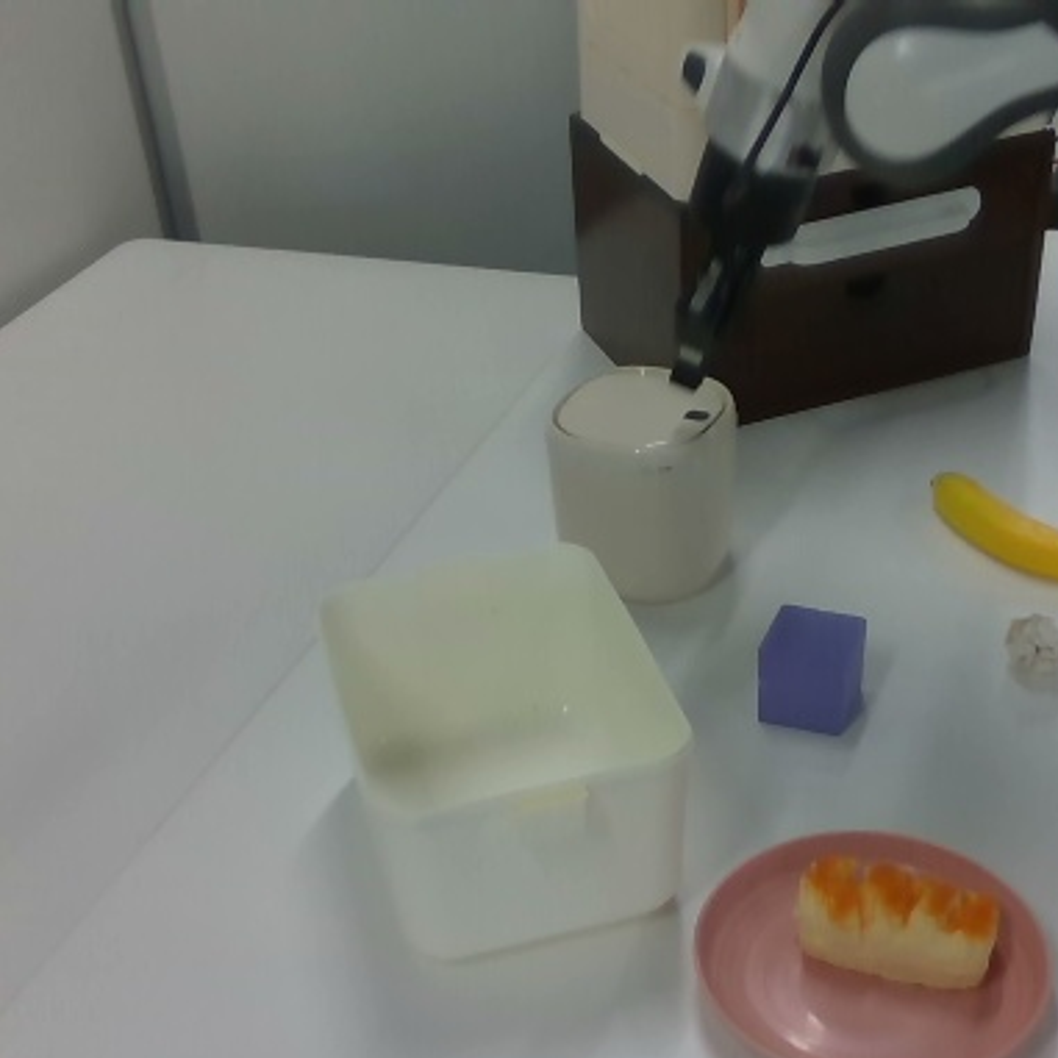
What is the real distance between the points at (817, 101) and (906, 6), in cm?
12.8
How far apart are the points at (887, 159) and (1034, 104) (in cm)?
8.2
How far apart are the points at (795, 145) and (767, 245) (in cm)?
7.3
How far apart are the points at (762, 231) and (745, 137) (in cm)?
6.5
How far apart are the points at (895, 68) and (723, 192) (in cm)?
19.3
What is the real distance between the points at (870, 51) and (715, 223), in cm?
20.1
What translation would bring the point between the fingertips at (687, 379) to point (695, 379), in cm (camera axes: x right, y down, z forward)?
0.5, 0.2, -1.1
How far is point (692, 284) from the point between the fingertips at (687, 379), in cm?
8.2
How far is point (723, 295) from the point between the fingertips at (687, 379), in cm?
9.1
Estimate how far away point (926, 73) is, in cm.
89.8
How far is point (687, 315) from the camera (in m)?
1.114
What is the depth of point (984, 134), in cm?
91.5
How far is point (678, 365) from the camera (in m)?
1.185
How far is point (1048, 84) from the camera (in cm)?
89.0
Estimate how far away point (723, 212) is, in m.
1.086
